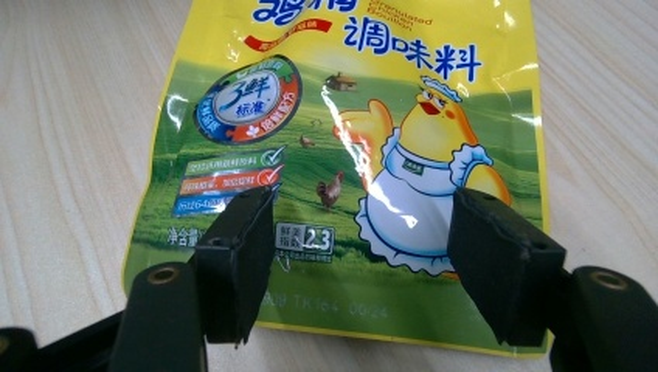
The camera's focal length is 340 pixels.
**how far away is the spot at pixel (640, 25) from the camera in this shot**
It's 6.5 inches away.

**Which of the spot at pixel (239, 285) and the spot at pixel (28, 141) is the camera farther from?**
I'd go with the spot at pixel (28, 141).

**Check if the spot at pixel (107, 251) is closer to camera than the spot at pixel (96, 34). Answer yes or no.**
Yes.

